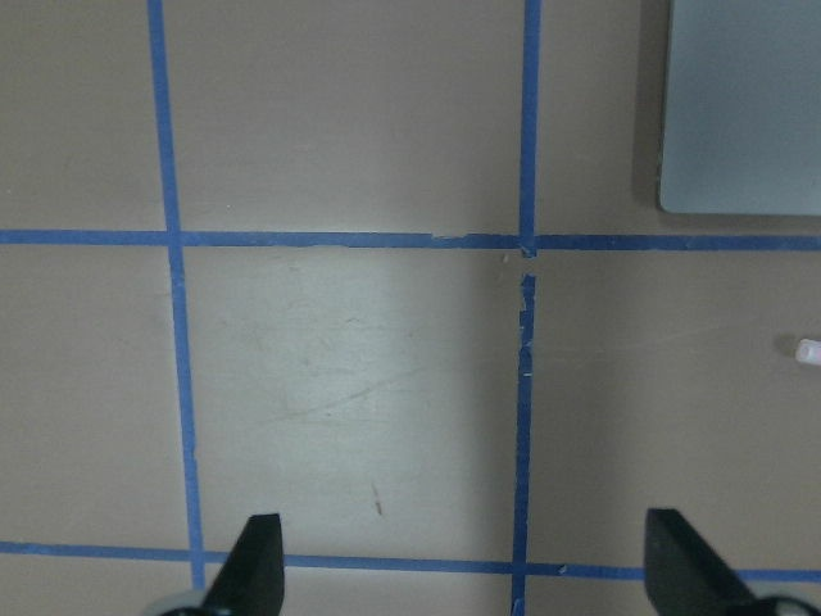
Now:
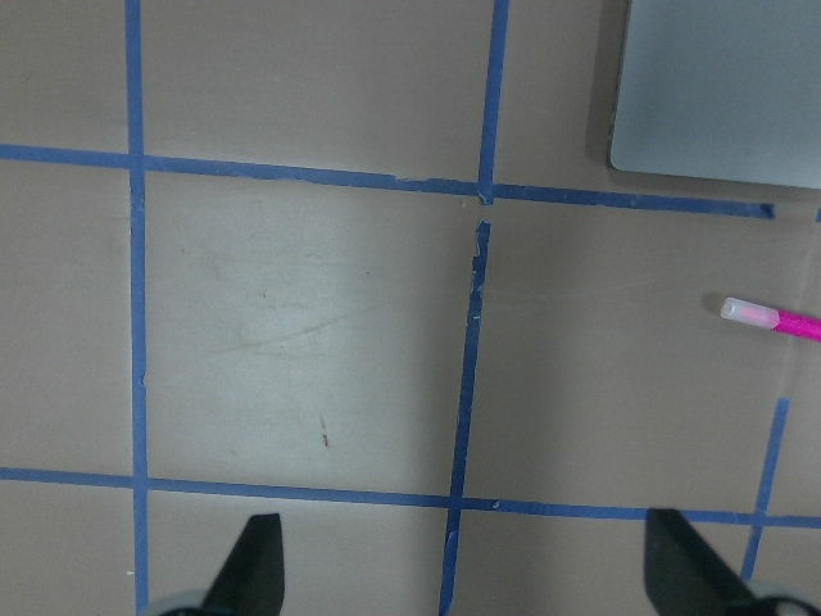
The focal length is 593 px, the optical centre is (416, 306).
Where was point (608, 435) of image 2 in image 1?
[679, 492]
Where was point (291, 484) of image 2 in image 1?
[346, 553]
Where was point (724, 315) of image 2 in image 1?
[800, 358]
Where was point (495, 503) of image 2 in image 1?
[562, 568]
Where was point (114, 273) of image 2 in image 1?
[160, 350]
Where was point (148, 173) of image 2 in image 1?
[186, 249]
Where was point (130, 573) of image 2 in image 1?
out of view
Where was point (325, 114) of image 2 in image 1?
[357, 178]
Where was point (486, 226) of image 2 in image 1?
[531, 279]
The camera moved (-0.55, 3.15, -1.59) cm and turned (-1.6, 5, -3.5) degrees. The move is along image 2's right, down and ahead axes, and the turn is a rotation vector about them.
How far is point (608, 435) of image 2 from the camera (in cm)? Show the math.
Match in image 1: (679, 492)
Lens distortion: small
With the camera's turn undone = (679, 492) rotated by (1.6, -5, 3.5) degrees = (607, 482)
Disparity in y = 482 - 435 = 47 px
Pixels from centre = 482 - 306 = 176 px
Depth = (focal length * move down - pixels from centre * move ahead) / disparity = (593 * 3.15 - 176 * (-1.59)) / 47 = (1867.95 - (-279.84)) / 47 = 2147.79 / 47 = 45.7 cm
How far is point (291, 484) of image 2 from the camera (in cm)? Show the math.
Match in image 1: (346, 553)
Lens distortion: small
With the camera's turn undone = (346, 553) rotated by (1.6, -5, 3.5) degrees = (279, 531)
Disparity in y = 531 - 484 = 47 px
Pixels from centre = 531 - 306 = 225 px
Depth = (focal length * move down - pixels from centre * move ahead) / disparity = (593 * 3.15 - 225 * (-1.59)) / 47 = (1867.95 - (-357.75)) / 47 = 2225.7 / 47 = 47.4 cm
